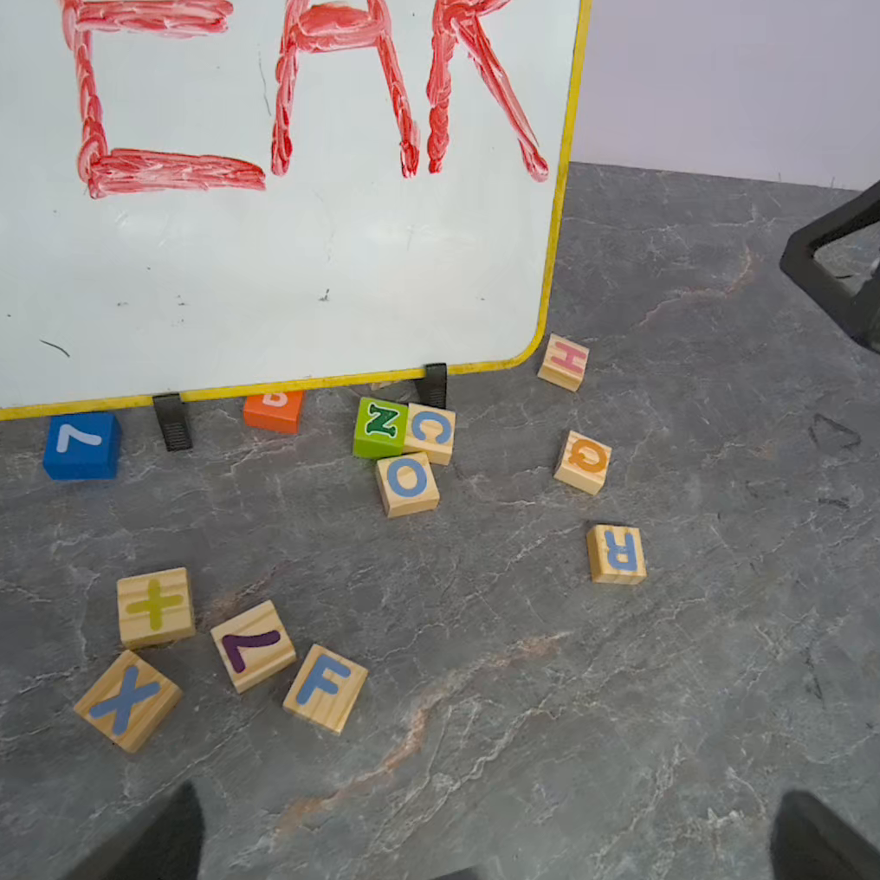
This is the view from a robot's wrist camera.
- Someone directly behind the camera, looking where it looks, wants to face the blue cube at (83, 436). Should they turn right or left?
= left
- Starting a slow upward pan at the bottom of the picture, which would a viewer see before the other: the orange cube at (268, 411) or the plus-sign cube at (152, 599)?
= the plus-sign cube
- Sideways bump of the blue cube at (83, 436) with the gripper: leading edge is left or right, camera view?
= left
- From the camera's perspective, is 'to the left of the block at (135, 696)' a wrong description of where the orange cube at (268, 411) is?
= yes
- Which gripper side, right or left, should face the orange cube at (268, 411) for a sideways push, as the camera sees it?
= left
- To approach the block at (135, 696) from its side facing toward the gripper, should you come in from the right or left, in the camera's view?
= right
